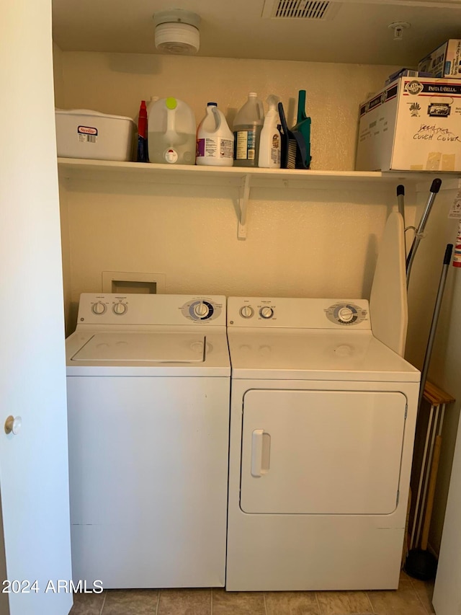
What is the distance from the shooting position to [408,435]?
5.55 feet

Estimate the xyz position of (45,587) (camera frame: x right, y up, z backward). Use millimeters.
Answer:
(-532, -802, -1354)

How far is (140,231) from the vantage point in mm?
2234

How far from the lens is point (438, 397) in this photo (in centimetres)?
182

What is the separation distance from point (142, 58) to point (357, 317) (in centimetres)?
151

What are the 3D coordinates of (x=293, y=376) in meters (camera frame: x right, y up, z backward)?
(0.22, -0.24, -1.63)

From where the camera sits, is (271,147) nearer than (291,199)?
Yes

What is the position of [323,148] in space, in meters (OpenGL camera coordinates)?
(0.43, 0.75, -2.22)

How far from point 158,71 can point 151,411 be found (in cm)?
150

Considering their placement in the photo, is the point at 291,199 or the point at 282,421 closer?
the point at 282,421

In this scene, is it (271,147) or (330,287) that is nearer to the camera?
(271,147)

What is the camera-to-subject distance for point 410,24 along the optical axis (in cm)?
173

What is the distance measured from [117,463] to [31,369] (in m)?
0.61

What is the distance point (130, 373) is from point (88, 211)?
0.96 m

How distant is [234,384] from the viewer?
1629mm

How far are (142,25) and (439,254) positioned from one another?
4.97 ft

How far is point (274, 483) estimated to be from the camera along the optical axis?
1.70m

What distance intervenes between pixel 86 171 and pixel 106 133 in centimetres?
34

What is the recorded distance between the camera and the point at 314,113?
7.16 ft

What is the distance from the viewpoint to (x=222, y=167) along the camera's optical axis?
186 cm

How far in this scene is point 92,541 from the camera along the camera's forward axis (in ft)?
5.68
